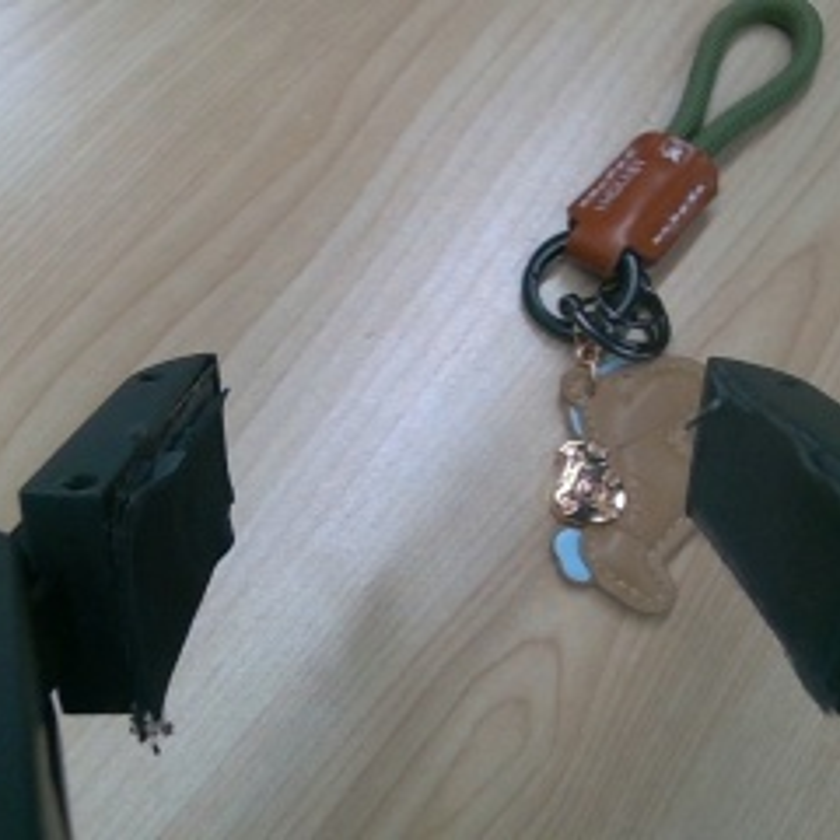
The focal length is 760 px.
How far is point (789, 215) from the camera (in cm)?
19.1
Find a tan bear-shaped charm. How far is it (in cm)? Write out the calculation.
Location: (631, 407)
Opposite edges: (616, 597), (633, 367)
Size in pixels = sqrt((633 - 616)^2 + (597 - 367)^2) = 231 px
Actual size ≈ 5.1 cm
Distance = focal length * actual size / size in pixels = 760 * 5.1 / 231 = 16.8 cm
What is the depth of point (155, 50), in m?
0.221
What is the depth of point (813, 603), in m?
0.081
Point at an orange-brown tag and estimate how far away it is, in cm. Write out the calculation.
Location: (631, 215)
Opposite edges: (581, 265), (698, 148)
Size in pixels = sqrt((698 - 581)^2 + (265 - 148)^2) = 165 px
Actual size ≈ 4.1 cm
Distance = focal length * actual size / size in pixels = 760 * 4.1 / 165 = 18.9 cm
